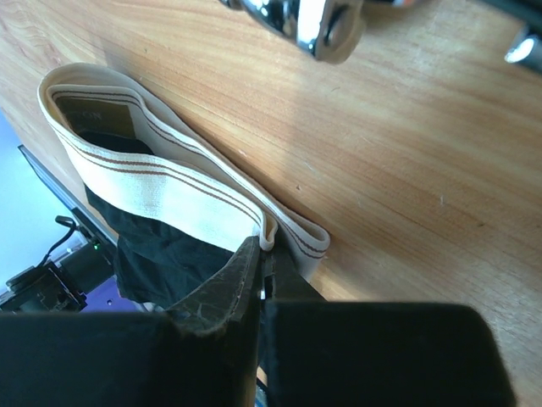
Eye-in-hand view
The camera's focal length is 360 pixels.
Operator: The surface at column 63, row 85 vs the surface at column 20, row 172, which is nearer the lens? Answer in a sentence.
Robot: It's the surface at column 63, row 85.
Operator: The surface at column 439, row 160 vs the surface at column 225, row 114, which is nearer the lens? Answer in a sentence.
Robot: It's the surface at column 439, row 160.
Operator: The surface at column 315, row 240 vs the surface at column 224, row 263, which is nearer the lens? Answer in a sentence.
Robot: It's the surface at column 315, row 240.
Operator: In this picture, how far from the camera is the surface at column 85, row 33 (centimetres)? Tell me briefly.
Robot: 17.5 centimetres, roughly.
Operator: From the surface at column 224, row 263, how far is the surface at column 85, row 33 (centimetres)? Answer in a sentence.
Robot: That's roughly 13.0 centimetres.
